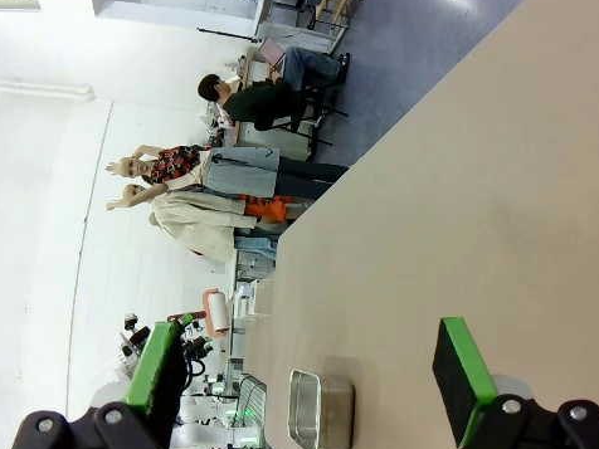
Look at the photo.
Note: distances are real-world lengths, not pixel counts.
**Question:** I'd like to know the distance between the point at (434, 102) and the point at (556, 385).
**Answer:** approx. 35.8 centimeters

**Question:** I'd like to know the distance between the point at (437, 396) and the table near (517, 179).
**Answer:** approx. 22.7 centimeters

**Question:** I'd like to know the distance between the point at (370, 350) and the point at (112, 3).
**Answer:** approx. 475.7 centimeters

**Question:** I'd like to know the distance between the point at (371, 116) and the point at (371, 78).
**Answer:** approx. 30.4 centimeters

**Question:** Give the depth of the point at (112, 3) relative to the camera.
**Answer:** approx. 411.5 centimeters

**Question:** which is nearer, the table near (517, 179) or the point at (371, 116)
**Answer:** the table near (517, 179)

